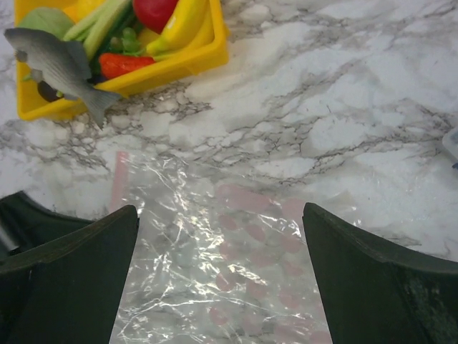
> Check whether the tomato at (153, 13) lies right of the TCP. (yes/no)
No
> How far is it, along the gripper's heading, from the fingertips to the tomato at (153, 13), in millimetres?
Around 325 millimetres to go.
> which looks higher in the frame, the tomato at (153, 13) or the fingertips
The tomato at (153, 13) is higher in the frame.
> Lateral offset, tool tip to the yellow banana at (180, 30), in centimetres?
About 5.6 centimetres left, I think.
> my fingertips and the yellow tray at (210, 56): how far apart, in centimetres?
About 29.0 centimetres from the yellow tray at (210, 56).
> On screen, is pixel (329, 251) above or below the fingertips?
Pixel (329, 251) appears below the fingertips in the 2D image.
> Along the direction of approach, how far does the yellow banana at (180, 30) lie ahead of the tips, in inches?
11.3 inches ahead.
